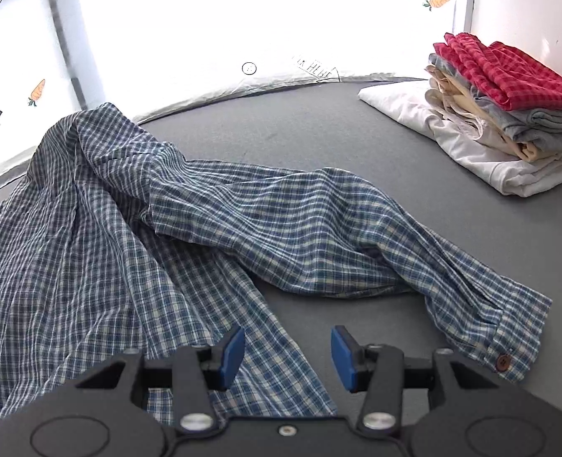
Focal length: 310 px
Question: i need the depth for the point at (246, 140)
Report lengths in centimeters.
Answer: 45.1 centimeters or so.

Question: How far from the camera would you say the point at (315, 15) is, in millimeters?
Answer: That's 520 millimeters.

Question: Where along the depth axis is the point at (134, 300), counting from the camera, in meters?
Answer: Estimated at 0.222 meters.

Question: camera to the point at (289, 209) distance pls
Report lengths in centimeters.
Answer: 29.5 centimeters.

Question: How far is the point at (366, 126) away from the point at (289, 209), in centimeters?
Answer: 25.3 centimeters

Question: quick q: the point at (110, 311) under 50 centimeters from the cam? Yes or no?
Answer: yes

